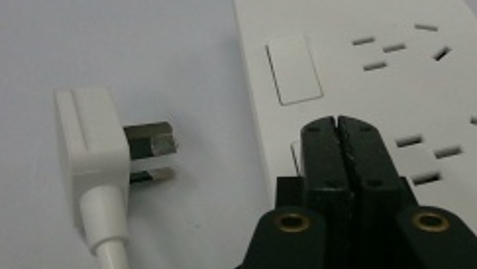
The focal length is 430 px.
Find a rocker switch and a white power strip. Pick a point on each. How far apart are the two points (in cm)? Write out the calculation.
Rocker switch: at (293, 69), depth ≈ 14.1 cm
White power strip: at (432, 116), depth ≈ 12.6 cm
Offset in the image plane ≈ 4.4 cm
Depth offset = 14.1 − 12.6 = 1.5 cm
Straight-line distance = √(offset in the image plane² + depth offset²) = √(4.4² + 1.5²) = 4.6 cm
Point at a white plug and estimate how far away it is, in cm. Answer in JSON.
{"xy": [95, 148], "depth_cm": 11.7}
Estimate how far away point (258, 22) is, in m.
0.158
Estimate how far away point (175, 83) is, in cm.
17.7
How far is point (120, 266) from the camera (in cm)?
11.0
